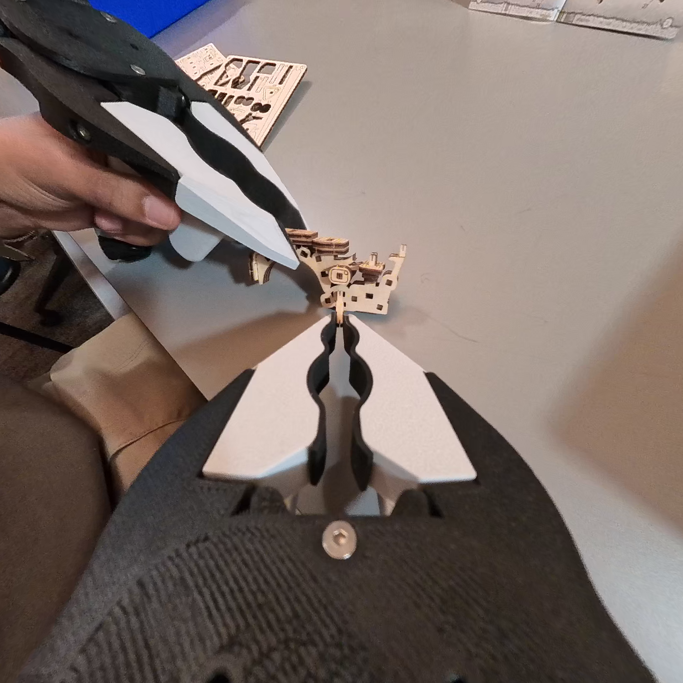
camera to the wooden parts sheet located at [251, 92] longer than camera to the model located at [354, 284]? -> Yep.
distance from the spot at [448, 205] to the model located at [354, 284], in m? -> Around 0.097 m.
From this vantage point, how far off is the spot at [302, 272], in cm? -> Around 19.5 cm.
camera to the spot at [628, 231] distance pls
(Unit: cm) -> Around 16.6 cm.
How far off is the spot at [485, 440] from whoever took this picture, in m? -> Around 0.072 m.
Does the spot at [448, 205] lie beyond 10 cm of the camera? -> Yep.
